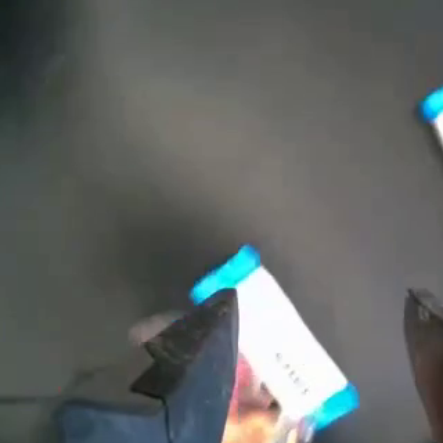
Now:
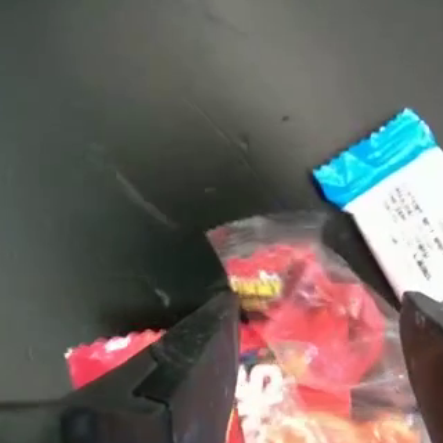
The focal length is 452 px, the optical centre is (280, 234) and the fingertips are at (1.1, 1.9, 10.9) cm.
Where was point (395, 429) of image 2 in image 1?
[258, 425]
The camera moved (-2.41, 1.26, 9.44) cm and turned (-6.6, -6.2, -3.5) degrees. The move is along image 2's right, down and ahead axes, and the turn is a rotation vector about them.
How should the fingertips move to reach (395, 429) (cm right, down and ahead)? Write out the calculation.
Same point in image 1: (258, 425)
Lens distortion: small
Corrected for the turn = (258, 425) rotated by (6.6, 6.2, 3.5) degrees = (297, 366)
Shift in x = 297 - 395 = -98 px
Pixels from centre = 297 - 280 = 17 px
Depth = (focal length * move right - pixels from centre * move ahead) / shift = (452 * (-2.41) - 17 * 9.44) / (-98) = (-1089.32 - 160.48) / (-98) = -1249.8 / (-98) = 12.8 cm
Right of the camera = (x - centre x) * depth / focal length = (395 - 280) * 12.8 / 452 = 3.3 cm
Down from the camera = (y - centre y) * depth / focal length = (429 - 234) * 12.8 / 452 = 5.5 cm
Offset = (right, down, depth) - fingertips = (3.3, 5.5, 12.8) - (1.1, 1.9, 10.9) = (2.2, 3.6, 1.9) cm
Would the fingertips close on that exact spot? no
